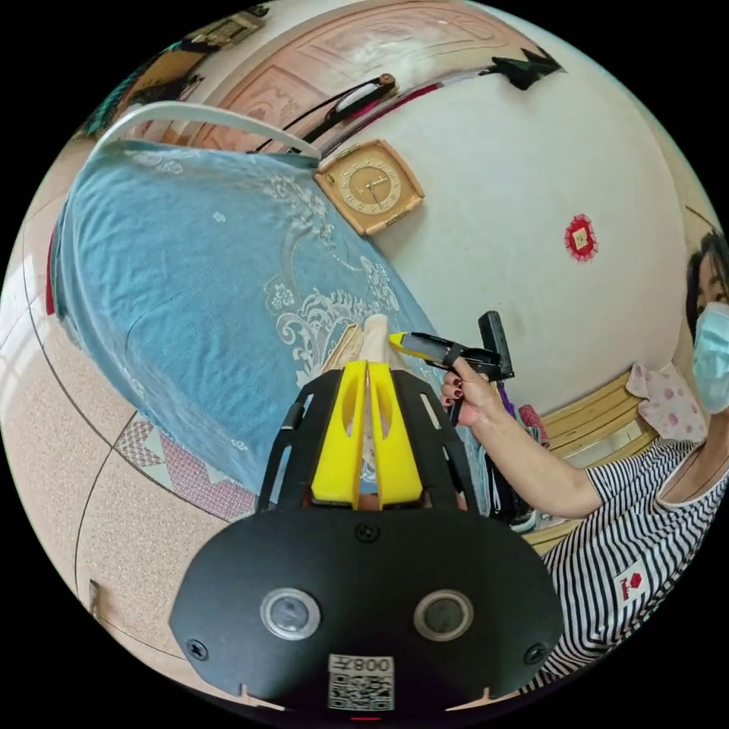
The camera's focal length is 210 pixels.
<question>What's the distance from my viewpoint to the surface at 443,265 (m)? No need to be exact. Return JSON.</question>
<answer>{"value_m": 1.30}</answer>
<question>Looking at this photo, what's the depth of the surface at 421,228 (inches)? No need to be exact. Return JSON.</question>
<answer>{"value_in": 46}</answer>
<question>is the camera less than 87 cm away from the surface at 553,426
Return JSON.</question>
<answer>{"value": false}</answer>
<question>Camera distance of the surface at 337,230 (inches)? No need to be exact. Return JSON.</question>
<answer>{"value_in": 33}</answer>
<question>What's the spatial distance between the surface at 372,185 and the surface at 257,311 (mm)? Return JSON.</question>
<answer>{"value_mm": 1134}</answer>
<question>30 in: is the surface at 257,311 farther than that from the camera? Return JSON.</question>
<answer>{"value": false}</answer>
